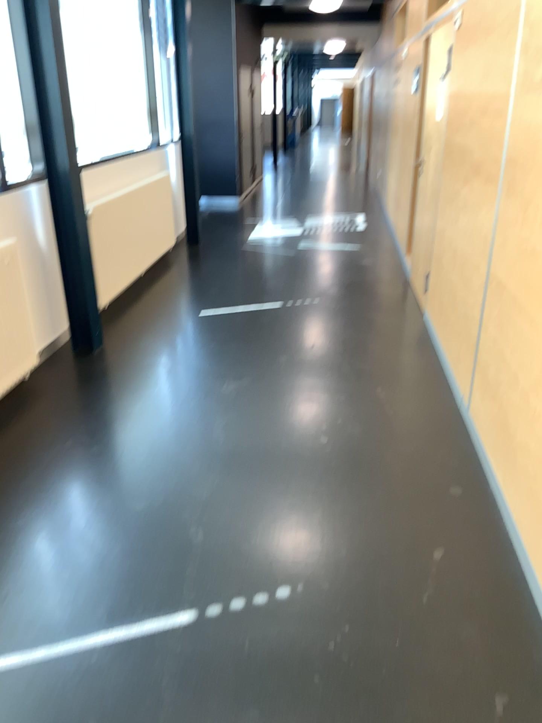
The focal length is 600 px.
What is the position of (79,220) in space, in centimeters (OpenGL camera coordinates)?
(-123, 86, -390)

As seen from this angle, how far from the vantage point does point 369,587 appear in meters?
2.07

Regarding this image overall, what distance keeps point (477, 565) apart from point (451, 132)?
2.63 meters

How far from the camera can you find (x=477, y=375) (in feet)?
9.21

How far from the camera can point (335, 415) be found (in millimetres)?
3203

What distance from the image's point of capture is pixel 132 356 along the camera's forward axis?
13.0ft

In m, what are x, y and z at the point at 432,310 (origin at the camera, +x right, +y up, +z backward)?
(1.12, 0.30, -4.16)

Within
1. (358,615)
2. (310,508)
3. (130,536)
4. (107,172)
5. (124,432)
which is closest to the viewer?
(358,615)

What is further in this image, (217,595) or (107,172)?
(107,172)

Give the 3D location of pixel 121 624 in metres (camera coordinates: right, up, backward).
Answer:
(-0.48, -0.87, -1.93)

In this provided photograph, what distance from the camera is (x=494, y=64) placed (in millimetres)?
2758

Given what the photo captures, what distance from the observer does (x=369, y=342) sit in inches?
164

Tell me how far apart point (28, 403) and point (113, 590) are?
1616 mm

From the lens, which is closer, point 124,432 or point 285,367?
point 124,432

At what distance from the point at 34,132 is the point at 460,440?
9.60ft

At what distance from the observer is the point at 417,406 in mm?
3299

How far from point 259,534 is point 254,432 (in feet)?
2.53

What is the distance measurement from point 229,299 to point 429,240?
5.47ft

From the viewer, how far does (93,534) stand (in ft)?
7.64

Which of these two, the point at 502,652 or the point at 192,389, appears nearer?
the point at 502,652

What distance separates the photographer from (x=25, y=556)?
87.4 inches

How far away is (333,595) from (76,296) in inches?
108

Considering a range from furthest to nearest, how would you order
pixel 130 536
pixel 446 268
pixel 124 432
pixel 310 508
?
1. pixel 446 268
2. pixel 124 432
3. pixel 310 508
4. pixel 130 536
